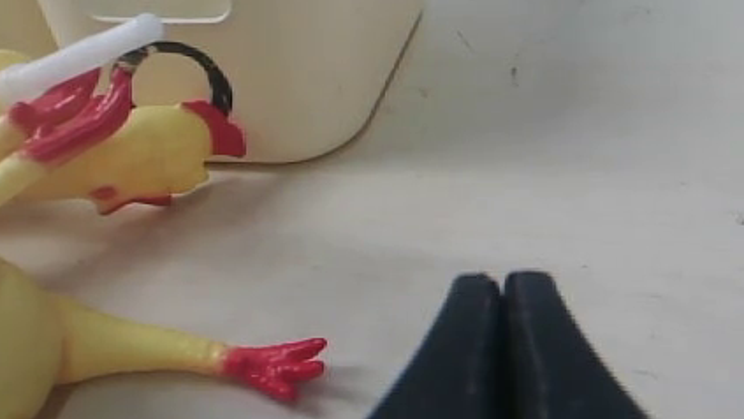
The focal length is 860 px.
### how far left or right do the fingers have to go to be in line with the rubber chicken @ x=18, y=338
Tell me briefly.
16.8 cm to the left, roughly.

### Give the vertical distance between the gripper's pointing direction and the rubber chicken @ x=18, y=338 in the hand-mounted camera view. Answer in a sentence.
Jog 11.3 cm down.

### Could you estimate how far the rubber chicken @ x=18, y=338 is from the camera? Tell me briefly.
30.8 cm.

